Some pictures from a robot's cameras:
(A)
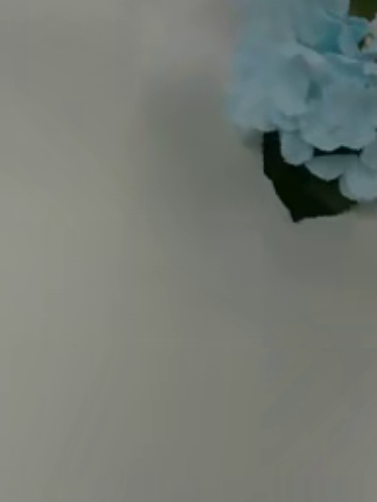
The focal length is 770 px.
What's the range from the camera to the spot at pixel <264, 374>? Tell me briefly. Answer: Around 42.9cm.
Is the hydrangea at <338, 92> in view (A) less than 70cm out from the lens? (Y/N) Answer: Y
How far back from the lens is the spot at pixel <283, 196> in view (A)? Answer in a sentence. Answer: I'd estimate 51.1cm.
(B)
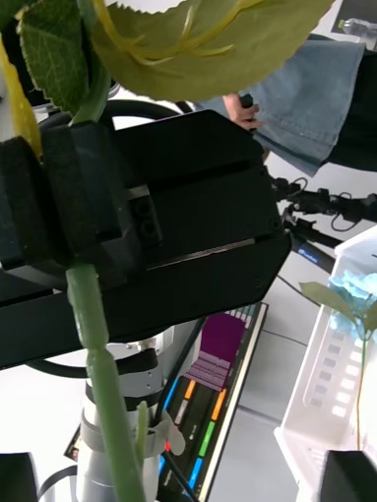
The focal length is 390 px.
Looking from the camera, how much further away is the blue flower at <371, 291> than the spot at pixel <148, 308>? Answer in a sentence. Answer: My estimate is 45.0cm.
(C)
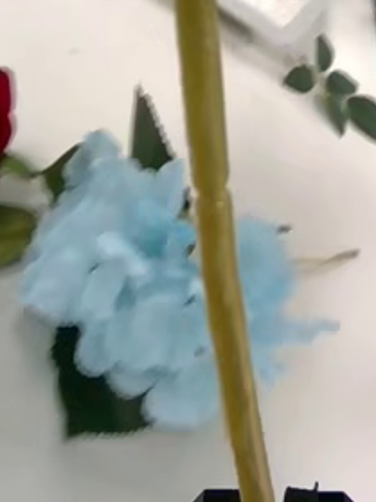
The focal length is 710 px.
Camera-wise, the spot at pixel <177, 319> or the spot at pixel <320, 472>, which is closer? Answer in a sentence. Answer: The spot at pixel <177, 319> is closer to the camera.
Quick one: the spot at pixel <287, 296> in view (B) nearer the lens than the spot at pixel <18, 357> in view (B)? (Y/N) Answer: N
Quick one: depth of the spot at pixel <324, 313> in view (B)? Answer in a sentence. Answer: That's 70.4cm.
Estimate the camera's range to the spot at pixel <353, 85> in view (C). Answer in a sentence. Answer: Its depth is about 78.2cm.
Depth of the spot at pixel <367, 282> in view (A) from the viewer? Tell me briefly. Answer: Roughly 48.7cm.
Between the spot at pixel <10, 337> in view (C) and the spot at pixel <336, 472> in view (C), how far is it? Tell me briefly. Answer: 22.1cm
